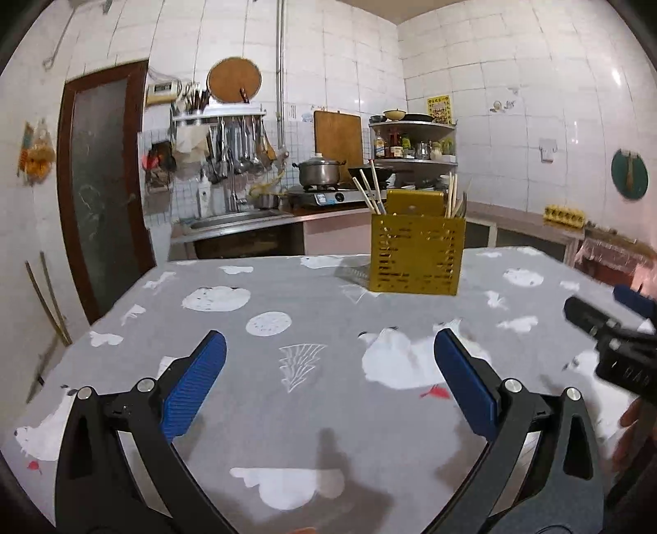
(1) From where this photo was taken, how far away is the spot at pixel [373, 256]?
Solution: The distance from the camera to the spot at pixel [373, 256] is 40.1 cm.
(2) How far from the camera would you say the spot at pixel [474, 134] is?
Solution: The camera is separated from the spot at pixel [474, 134] by 163.5 cm.
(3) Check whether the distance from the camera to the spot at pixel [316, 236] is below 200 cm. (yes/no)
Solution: Yes.
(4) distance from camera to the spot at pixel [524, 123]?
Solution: The spot at pixel [524, 123] sits 123.4 cm from the camera.
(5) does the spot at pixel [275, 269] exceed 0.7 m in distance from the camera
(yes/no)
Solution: No.
